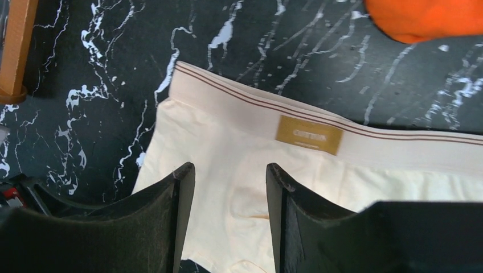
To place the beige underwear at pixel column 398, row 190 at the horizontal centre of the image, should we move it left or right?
left
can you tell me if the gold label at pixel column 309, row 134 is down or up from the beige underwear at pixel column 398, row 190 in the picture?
up
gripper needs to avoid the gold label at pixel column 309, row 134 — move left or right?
left
